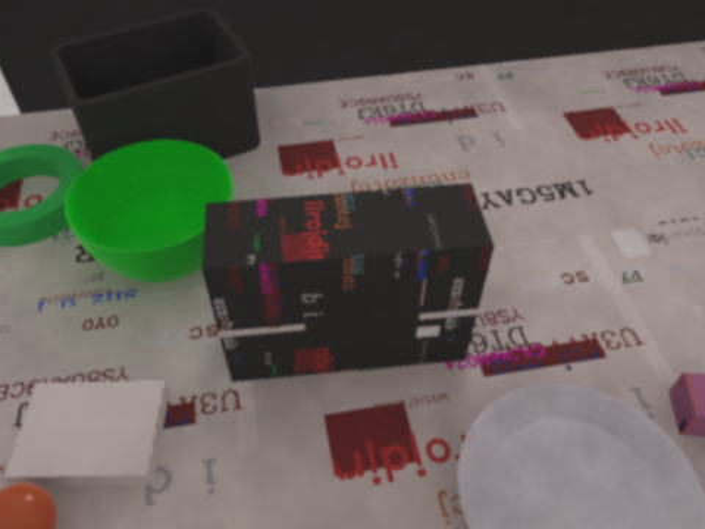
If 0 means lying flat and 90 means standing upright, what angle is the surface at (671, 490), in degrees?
26°

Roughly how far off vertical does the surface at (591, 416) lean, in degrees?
65°

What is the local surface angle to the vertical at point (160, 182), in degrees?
24°

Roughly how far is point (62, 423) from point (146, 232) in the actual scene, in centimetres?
19 cm

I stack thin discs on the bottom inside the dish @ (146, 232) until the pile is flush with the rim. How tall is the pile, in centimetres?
5 cm

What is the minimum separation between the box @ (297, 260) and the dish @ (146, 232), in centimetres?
4 cm

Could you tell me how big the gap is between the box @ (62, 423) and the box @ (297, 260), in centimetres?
4 cm

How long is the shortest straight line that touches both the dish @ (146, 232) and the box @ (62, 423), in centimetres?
9 cm

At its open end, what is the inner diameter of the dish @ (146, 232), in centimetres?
13 cm

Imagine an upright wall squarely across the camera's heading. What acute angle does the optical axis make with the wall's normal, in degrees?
49°

